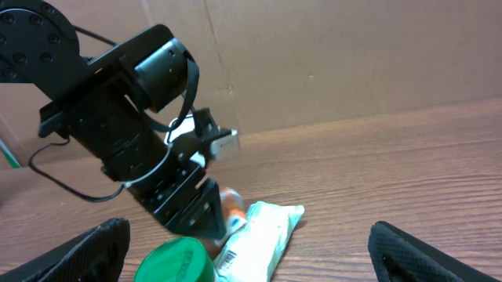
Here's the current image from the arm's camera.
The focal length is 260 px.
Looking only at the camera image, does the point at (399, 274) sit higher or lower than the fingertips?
lower
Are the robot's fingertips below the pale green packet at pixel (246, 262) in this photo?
no
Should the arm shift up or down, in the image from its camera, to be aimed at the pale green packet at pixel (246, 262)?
down
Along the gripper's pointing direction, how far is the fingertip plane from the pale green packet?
5.1 inches
